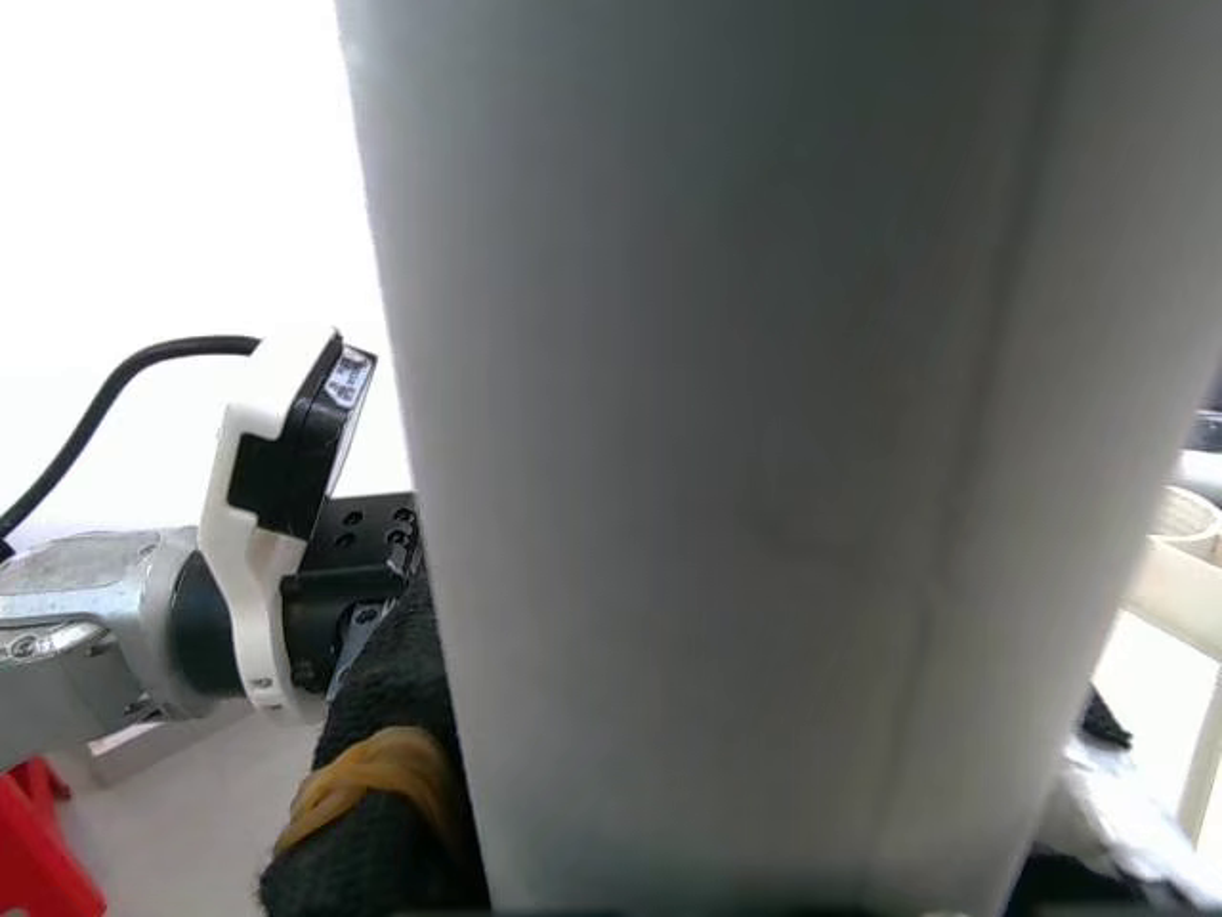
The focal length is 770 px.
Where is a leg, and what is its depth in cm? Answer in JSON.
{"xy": [764, 440], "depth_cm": 4.5}
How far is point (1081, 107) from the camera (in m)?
0.039
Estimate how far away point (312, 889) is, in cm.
6.2
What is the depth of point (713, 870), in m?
0.061
